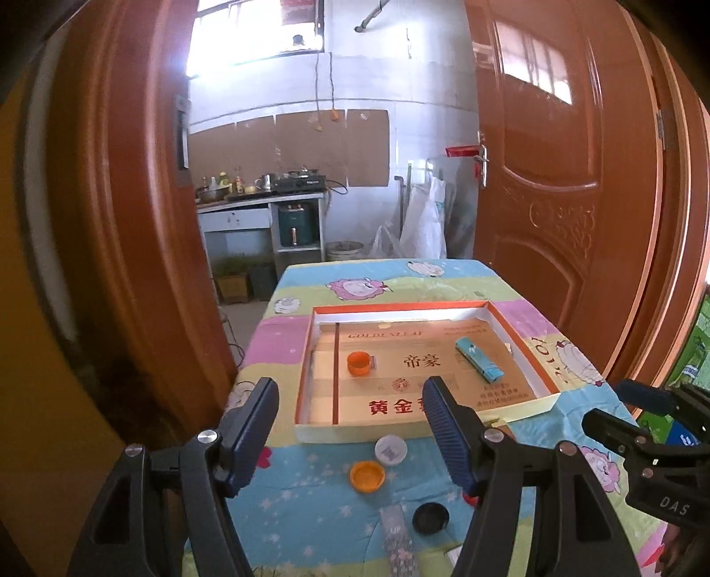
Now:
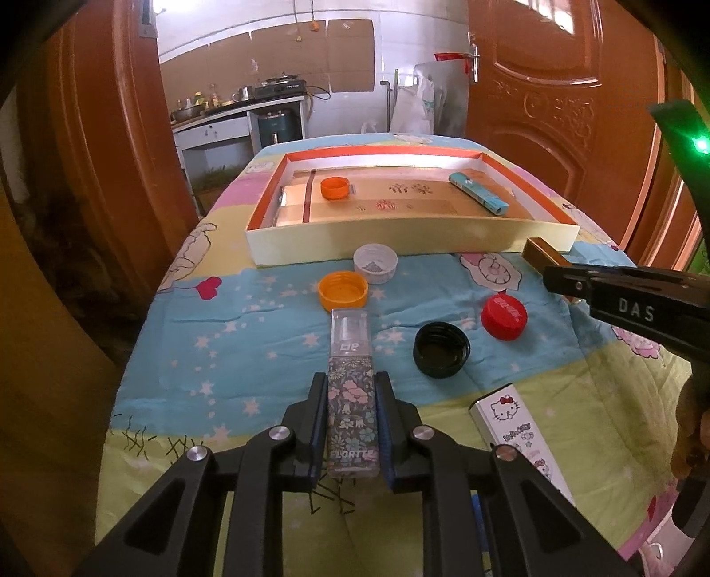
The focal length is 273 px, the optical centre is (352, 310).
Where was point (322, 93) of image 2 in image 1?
[339, 188]
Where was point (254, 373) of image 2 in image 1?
[308, 531]
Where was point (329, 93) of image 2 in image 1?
[346, 188]
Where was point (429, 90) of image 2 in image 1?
[440, 190]
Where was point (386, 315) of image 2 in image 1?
[396, 493]
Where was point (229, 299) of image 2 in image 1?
[281, 470]
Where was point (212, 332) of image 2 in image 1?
[273, 497]
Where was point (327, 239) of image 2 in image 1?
[356, 433]
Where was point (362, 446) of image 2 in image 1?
out of view
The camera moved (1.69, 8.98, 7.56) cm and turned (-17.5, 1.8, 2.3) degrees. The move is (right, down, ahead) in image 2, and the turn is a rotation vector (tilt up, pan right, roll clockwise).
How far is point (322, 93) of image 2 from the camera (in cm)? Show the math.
Same point in image 1: (339, 188)
Lens distortion: too large to triangulate
Depth by eye ≈ 152.4 cm
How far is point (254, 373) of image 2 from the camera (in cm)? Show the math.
Same point in image 1: (308, 531)
Lens distortion: too large to triangulate
Depth by eye ≈ 13.7 cm
